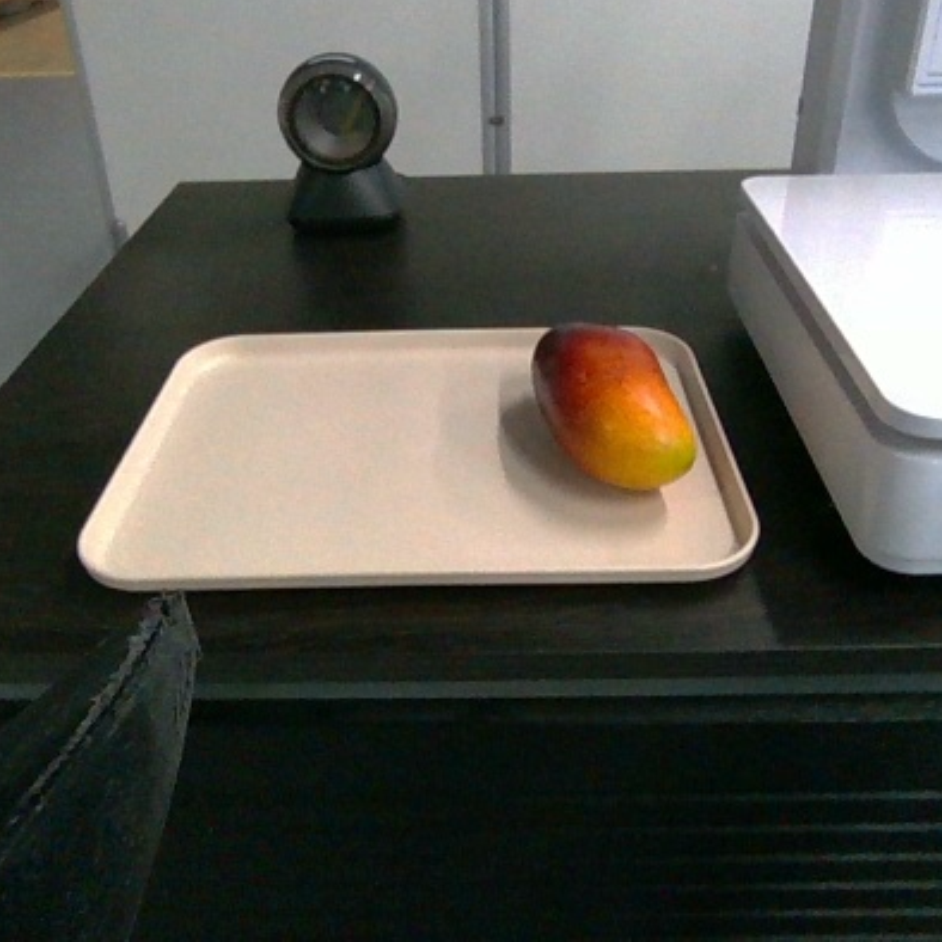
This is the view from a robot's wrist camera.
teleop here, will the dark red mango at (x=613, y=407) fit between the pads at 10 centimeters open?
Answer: Yep
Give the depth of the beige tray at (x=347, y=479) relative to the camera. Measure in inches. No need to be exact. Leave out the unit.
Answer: 19
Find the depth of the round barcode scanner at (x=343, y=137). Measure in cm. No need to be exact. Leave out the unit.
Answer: 75
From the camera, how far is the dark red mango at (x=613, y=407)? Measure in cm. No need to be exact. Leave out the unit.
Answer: 44
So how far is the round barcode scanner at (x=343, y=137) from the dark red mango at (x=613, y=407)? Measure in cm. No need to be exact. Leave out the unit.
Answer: 41
